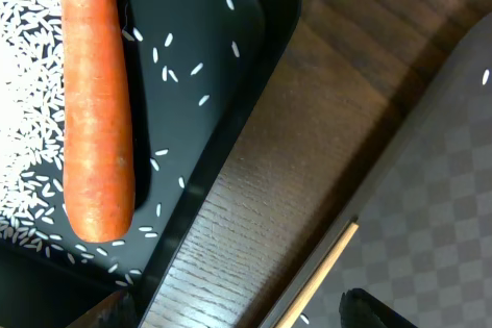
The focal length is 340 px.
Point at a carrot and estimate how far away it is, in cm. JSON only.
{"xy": [98, 175], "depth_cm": 14.2}
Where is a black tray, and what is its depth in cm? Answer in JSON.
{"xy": [24, 291], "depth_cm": 16.2}
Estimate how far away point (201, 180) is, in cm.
17.0
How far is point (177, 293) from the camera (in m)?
0.190
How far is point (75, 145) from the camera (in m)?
0.142
